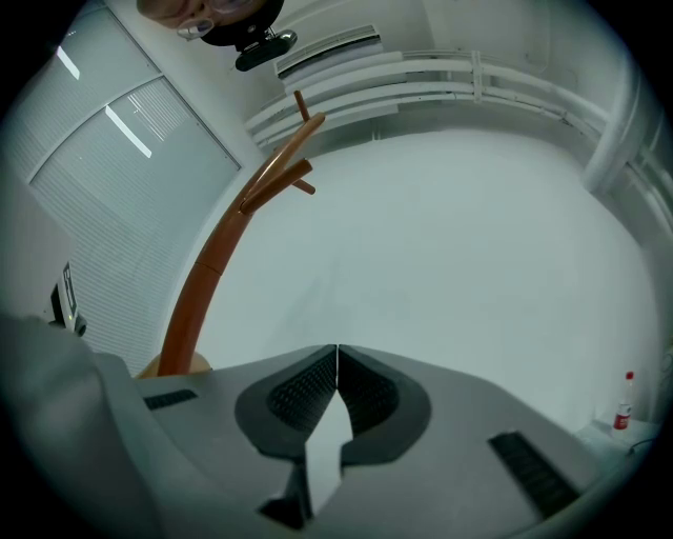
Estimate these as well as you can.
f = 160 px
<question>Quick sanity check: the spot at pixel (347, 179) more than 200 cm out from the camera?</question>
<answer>No</answer>
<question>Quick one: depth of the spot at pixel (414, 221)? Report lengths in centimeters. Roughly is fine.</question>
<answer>59 cm</answer>
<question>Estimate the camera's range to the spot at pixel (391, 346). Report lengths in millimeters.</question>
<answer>432 mm</answer>
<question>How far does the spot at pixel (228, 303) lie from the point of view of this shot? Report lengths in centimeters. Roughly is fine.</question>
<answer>75 cm</answer>
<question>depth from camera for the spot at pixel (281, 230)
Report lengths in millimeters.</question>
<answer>844 mm</answer>
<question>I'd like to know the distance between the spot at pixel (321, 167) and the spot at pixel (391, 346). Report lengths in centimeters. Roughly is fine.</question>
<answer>115 cm</answer>
